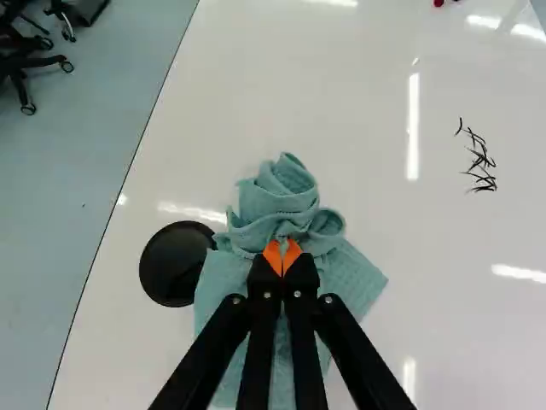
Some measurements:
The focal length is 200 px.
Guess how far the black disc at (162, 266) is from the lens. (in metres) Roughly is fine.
0.22 metres
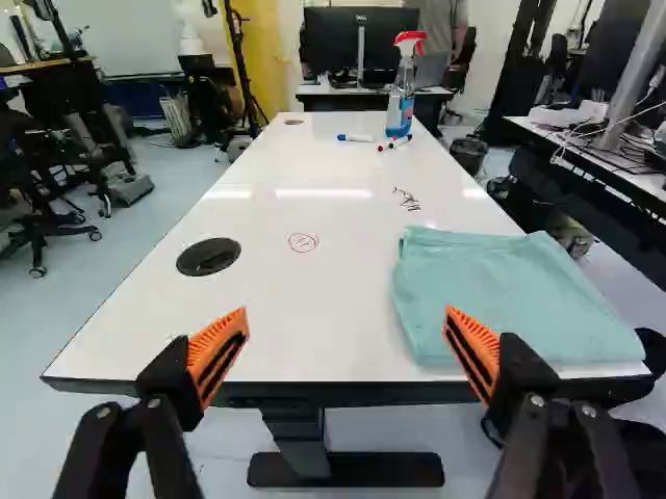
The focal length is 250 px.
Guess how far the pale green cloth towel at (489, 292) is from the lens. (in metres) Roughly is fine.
0.29 metres
